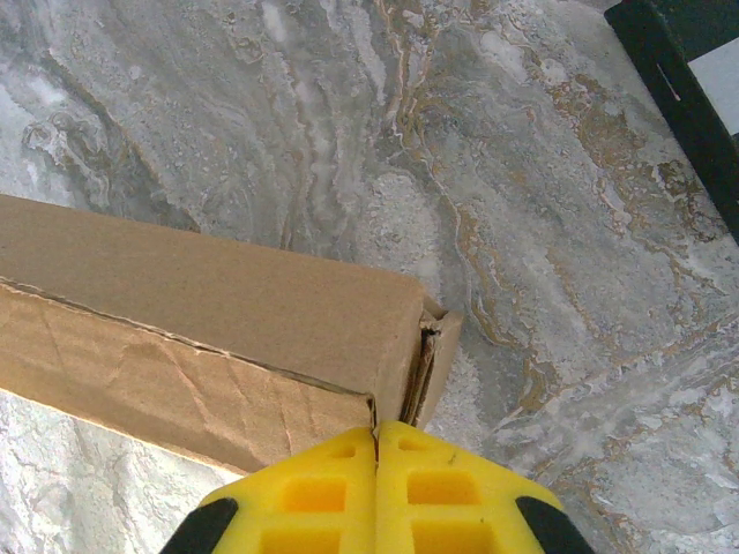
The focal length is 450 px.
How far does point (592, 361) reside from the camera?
0.249 metres

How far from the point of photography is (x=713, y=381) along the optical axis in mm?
234

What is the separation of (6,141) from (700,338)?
50.5 centimetres

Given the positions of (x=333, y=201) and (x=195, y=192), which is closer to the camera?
(x=333, y=201)

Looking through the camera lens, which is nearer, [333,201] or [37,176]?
[333,201]

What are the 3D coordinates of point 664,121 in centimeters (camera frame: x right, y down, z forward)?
(16.2, -8.6, 24.7)

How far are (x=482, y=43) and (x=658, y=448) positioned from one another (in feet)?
0.827

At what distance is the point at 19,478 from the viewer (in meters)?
0.339

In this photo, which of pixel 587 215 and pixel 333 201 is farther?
pixel 333 201

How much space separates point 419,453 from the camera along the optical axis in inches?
3.07

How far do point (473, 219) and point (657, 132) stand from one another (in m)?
0.110

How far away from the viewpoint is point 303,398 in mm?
89

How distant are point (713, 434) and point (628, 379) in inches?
1.88

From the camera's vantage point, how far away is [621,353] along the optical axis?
0.246 m

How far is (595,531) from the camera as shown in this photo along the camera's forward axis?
0.244 metres

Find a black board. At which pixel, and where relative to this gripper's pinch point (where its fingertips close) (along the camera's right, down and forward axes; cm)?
(681, 92), offset (15.3, -12.7, 12.8)

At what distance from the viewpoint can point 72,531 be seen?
0.325m

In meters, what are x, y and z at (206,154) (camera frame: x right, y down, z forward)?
(-0.116, -0.087, 0.315)
